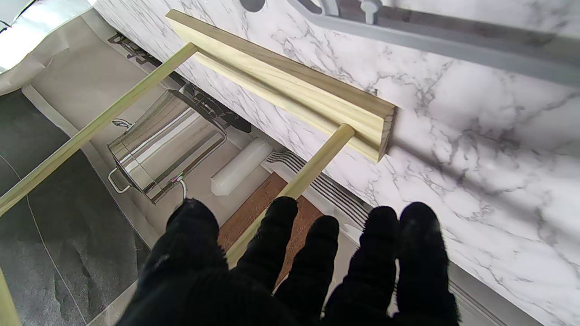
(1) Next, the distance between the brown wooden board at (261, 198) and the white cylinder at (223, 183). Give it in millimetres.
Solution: 95 mm
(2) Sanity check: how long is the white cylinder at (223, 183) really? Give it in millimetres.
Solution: 163 mm
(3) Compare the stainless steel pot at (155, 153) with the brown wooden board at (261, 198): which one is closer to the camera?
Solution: the brown wooden board
